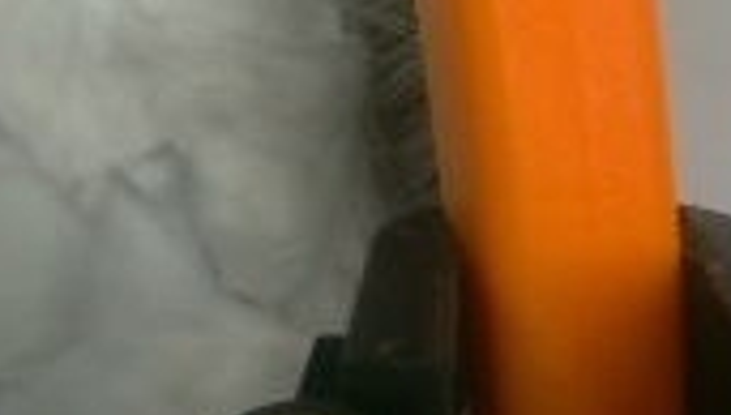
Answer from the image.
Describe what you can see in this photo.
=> A bright orange bar stands upright between the dark jaws of a gripper. To the left is a pale, soft-looking, fluffy material with some dark creases, and thin bristly strands show beside the bar. A plain light grey area is visible at the upper right.
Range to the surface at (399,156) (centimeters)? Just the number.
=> 15.3
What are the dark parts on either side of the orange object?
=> The gripper's jaws
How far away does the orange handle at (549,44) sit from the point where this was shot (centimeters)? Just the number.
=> 8.6
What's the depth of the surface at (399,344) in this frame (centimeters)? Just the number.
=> 7.6
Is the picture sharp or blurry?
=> Blurry
